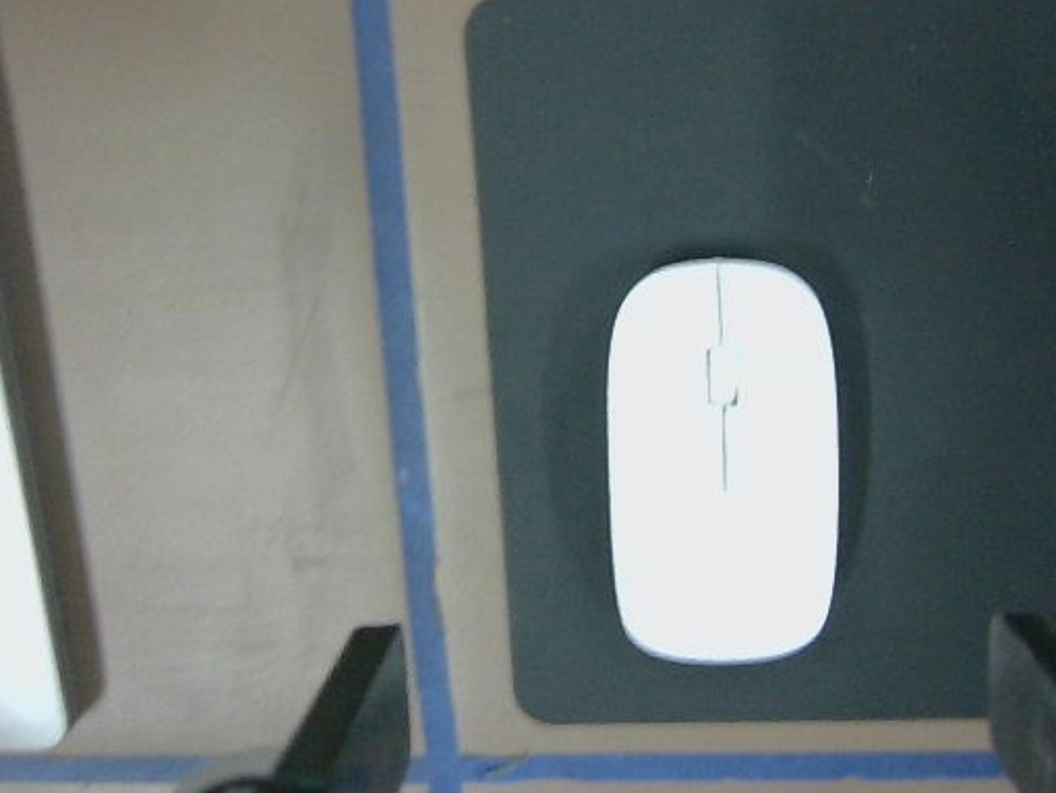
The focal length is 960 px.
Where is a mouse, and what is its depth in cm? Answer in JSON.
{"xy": [721, 348], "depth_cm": 23.7}
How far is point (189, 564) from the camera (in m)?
0.275
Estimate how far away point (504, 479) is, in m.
0.267
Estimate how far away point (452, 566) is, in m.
0.273
